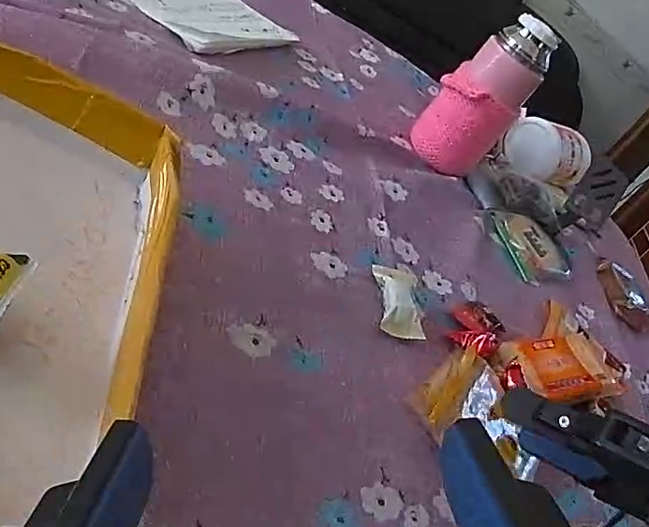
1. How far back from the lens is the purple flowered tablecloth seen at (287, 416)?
27.6 cm
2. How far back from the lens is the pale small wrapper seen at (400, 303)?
36.0 cm
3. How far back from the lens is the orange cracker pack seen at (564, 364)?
39.9 cm
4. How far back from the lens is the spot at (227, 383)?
26.8 cm
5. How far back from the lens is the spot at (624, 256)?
74.2 cm
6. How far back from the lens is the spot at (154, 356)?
25.5 cm
